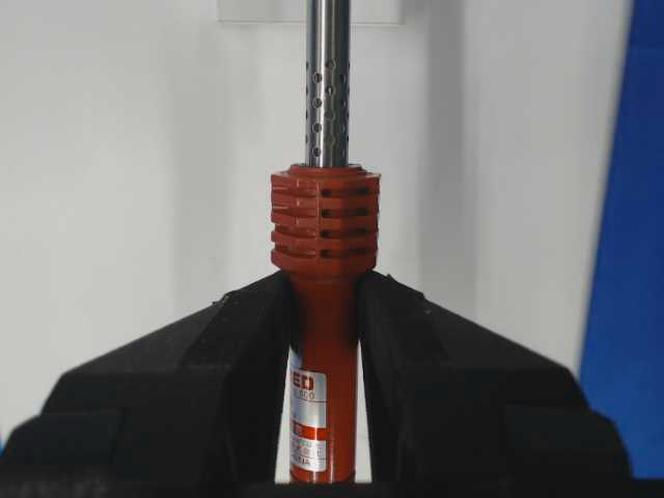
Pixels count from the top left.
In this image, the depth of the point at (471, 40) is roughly 21.8 cm.
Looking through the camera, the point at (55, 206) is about 21.5 cm away.
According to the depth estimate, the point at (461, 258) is 24.4 cm from the camera.
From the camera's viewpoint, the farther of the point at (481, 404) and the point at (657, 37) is the point at (657, 37).
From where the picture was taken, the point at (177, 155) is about 21.6 cm away.
